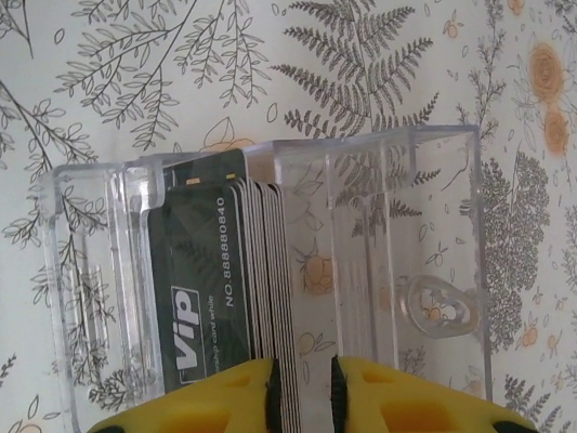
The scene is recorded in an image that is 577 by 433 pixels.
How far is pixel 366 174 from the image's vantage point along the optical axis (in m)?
0.211

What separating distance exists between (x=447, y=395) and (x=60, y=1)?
0.556ft

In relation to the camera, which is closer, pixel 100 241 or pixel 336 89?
pixel 100 241

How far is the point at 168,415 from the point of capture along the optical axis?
70 mm

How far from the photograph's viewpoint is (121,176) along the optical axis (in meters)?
0.158

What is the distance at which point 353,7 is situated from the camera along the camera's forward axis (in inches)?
8.13

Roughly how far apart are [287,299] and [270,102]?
0.109 m

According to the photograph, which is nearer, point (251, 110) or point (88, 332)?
point (88, 332)

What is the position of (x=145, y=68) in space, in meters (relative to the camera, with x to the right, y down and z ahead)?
(-0.054, -0.056, 0.162)

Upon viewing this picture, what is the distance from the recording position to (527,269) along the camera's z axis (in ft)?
0.903

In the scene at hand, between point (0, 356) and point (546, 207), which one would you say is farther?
point (546, 207)

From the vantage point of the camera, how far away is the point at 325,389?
0.664ft

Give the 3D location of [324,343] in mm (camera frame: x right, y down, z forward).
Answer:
(17, 61, 201)

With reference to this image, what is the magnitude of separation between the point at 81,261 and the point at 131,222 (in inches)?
0.85

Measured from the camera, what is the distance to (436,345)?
236 mm

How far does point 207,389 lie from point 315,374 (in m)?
0.133

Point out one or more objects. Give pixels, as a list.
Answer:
- clear plastic box [429,227]

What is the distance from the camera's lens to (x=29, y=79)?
145mm
